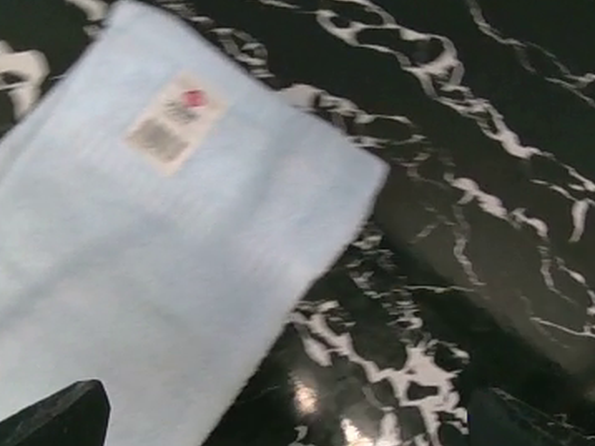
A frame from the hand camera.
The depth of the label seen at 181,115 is 12.6 in.
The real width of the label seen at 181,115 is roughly 1.2 in.
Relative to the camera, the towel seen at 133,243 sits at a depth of 12.4 in.
